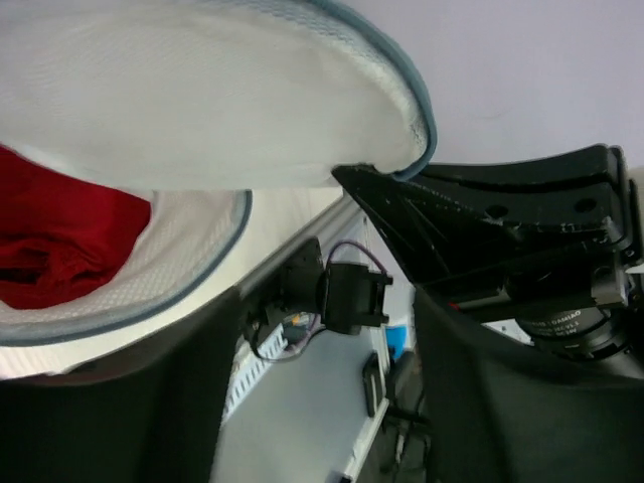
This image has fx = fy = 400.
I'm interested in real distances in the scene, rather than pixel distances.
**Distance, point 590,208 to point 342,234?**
Around 568 mm.

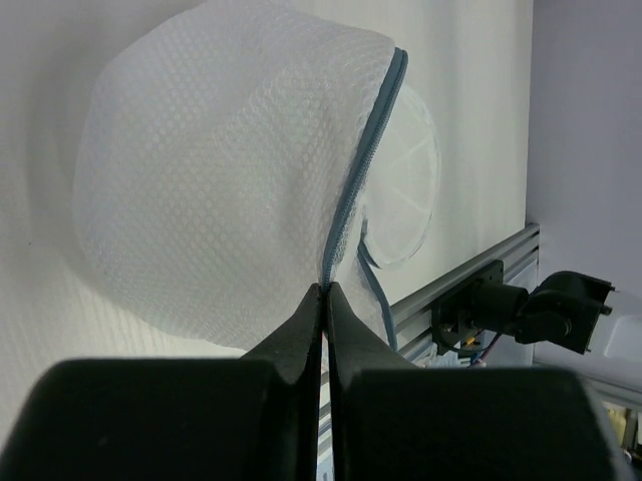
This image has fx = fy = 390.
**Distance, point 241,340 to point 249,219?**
Around 55 mm.

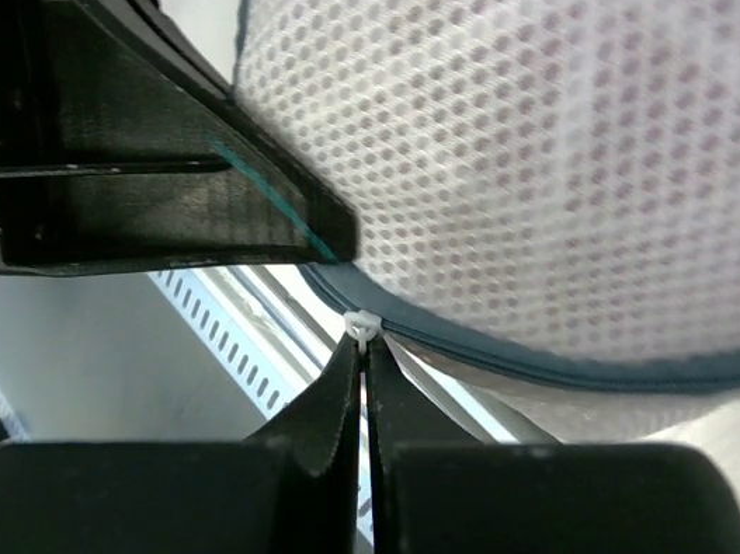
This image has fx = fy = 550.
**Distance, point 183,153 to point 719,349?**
Around 126 mm.

